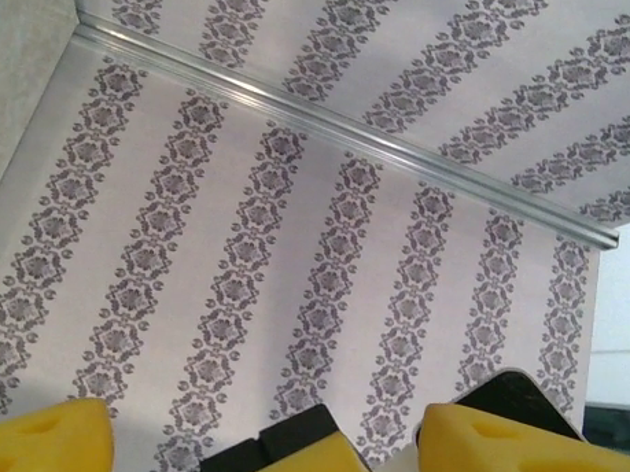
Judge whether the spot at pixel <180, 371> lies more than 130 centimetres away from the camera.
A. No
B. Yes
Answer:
A
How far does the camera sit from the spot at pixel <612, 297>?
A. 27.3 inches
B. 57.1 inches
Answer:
B
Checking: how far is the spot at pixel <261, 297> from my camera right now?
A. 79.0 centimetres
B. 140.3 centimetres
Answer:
A
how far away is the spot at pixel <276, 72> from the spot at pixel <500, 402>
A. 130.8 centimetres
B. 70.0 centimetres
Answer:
B
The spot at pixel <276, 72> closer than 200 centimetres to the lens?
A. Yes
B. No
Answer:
A
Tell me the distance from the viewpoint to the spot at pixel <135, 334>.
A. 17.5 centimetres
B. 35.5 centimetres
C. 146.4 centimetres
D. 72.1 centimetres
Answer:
D
